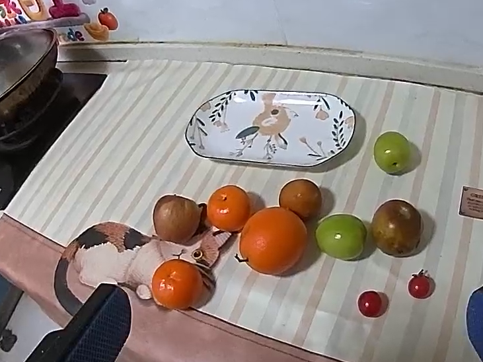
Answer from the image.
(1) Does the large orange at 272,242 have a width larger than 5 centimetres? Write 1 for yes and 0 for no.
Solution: 1
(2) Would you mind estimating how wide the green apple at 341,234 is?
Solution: 5.9 centimetres
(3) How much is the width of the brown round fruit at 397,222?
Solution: 6.0 centimetres
